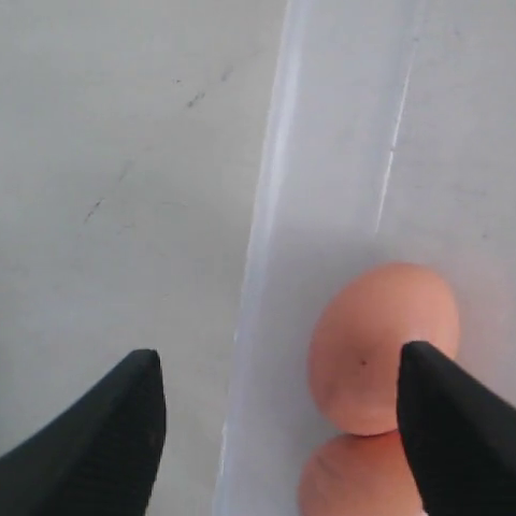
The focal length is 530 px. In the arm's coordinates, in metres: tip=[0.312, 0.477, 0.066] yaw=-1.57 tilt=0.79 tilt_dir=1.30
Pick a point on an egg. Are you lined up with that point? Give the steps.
Egg: at (399, 303)
Where the gripper would land if lowered vertically: (385, 336)
Offset right in the image ~ 0.001 m
Offset up in the image ~ 0.009 m
Image right, in the arm's axes = (cos(yaw), sin(yaw)) = (cos(-1.57), sin(-1.57)) = (0.001, -1.000)
Image up, in the arm's axes = (-sin(yaw), cos(yaw)) = (1.000, 0.001)
Move = offset right * image right + offset up * image up = 0.001 * (0.001, -1.000) + 0.009 * (1.000, 0.001) = (0.009, -0.001) m
Target = tip + move = (0.312, 0.477) + (0.009, -0.001) = (0.321, 0.476) m
Distance to move = sqrt(0.009**2 + (-0.001)**2) = 0.009 m
Lined up (within 0.02 m)? 0.009 < 0.02, so yes
